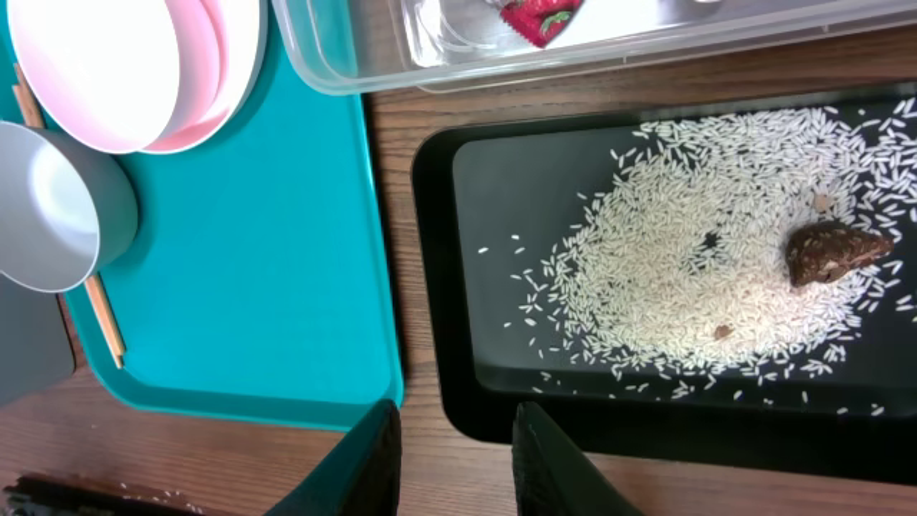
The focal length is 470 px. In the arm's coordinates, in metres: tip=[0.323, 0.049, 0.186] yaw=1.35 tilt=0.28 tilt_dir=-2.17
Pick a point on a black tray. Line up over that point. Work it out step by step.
Black tray: at (523, 165)
Going straight down, the gripper lands at: (542, 215)
Offset right in the image ≈ -0.012 m
Offset up in the image ≈ 0.028 m
Image right, in the arm's axes = (cos(yaw), sin(yaw)) = (cos(1.35), sin(1.35)) = (0.219, 0.976)
Image up, in the arm's axes = (-sin(yaw), cos(yaw)) = (-0.976, 0.219)
Move = offset right * image right + offset up * image up = -0.012 * (0.219, 0.976) + 0.028 * (-0.976, 0.219) = (-0.030, -0.006) m
New position = tip + move = (0.323, 0.049) + (-0.030, -0.006) = (0.293, 0.043) m
Distance to move = sqrt((-0.030)^2 + (-0.006)^2) = 0.031 m
Lined up to begin with (within 0.02 m)? 0.031 >= 0.02, so no
